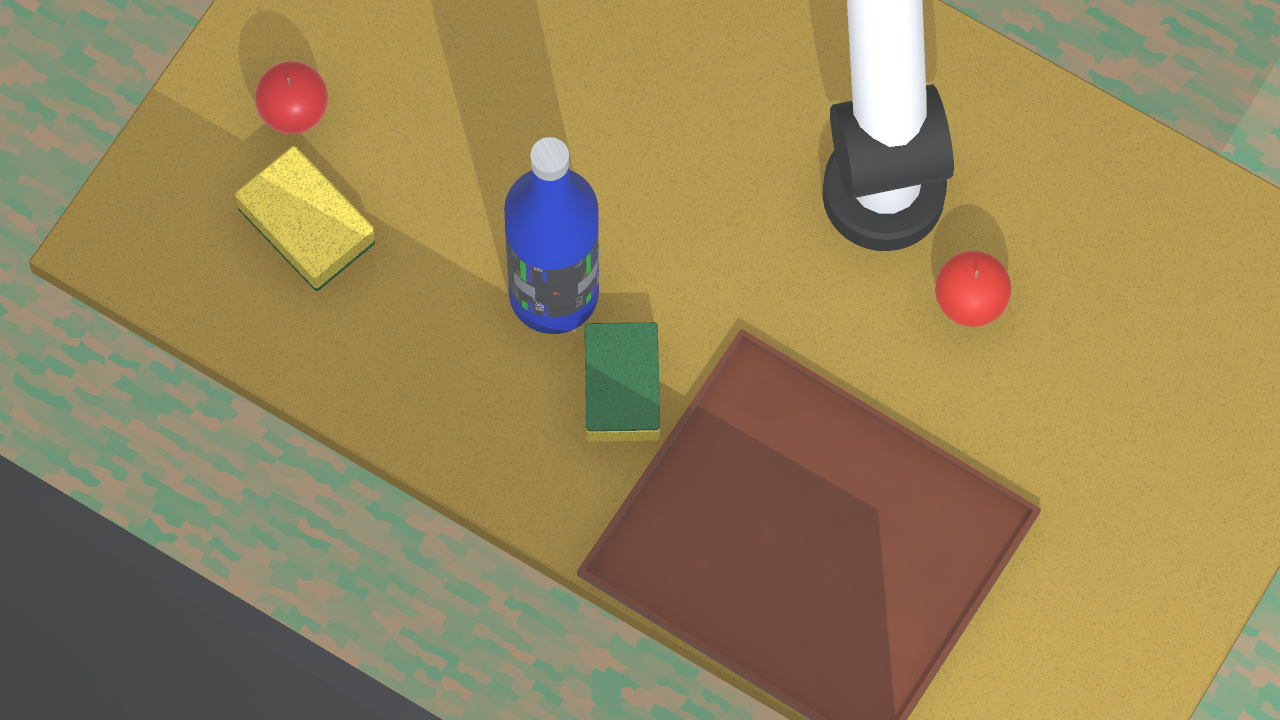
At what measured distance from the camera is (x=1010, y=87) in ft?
12.863

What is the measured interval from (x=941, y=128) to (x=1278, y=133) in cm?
122.9

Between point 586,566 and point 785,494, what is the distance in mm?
178

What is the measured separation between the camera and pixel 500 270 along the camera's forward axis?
12.663 feet

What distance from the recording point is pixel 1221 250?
3.871m

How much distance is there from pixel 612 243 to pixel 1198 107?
1211mm

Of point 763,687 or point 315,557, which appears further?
point 315,557

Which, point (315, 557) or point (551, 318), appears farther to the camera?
point (315, 557)

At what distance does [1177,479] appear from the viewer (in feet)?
12.469

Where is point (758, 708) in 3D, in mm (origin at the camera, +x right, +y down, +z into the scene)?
(121, 356, 4663)

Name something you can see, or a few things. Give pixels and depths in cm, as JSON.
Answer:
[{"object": "sponge", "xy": [305, 218], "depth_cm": 383.7}, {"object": "bottle", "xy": [552, 243], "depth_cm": 365.7}]

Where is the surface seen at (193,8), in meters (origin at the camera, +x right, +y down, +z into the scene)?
(-0.481, -0.379, 4.925)

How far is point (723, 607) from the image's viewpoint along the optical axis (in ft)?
12.325

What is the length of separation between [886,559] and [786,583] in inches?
3.36

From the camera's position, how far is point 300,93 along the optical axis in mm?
3853

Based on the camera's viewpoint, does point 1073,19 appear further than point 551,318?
Yes

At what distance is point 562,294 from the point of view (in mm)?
3755

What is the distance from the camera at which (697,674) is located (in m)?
4.675
